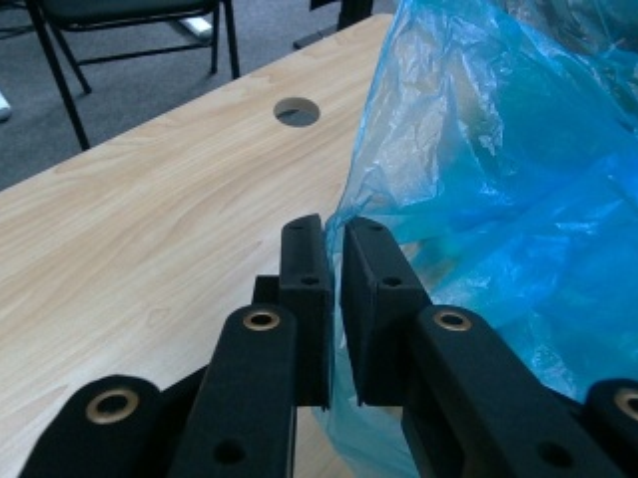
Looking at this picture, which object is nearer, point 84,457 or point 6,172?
point 84,457

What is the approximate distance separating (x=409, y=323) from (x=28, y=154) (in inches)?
55.67

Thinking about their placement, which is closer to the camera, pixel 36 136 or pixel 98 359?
pixel 98 359

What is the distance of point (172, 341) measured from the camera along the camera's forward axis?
30.5cm

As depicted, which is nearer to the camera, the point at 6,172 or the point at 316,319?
the point at 316,319

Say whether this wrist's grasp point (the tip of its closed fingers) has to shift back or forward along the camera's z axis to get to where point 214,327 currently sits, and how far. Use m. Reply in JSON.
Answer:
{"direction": "forward", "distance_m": 0.201}

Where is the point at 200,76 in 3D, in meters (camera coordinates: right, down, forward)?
(-0.404, -0.552, 1.445)

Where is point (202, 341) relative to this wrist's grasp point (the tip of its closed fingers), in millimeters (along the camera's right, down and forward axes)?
(-86, 66, 193)

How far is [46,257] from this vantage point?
1.090ft

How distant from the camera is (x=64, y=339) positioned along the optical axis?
0.296 meters

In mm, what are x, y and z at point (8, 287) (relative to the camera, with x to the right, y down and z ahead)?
(-237, 37, 315)

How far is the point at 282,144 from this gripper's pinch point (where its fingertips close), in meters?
0.339

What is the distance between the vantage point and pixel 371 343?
7.8 cm

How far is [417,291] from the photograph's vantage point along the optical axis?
7.6cm

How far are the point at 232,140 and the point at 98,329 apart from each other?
22.1 centimetres

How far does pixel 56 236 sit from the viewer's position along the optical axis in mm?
345

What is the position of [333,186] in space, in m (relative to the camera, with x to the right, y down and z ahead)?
(0.013, -0.050, 0.409)

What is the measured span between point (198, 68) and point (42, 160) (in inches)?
23.51

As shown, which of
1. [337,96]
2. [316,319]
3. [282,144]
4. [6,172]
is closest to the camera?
[316,319]

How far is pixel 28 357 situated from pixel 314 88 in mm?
381

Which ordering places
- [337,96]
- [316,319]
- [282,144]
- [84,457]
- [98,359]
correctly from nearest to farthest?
[84,457] < [316,319] < [98,359] < [282,144] < [337,96]

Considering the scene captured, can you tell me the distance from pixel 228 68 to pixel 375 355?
61.79 inches

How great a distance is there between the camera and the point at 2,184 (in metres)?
1.109

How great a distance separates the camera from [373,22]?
1.928 feet

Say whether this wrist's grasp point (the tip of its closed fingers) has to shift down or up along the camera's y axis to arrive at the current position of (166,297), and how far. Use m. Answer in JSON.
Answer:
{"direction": "down", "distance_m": 0.037}

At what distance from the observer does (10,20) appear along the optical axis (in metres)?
1.559
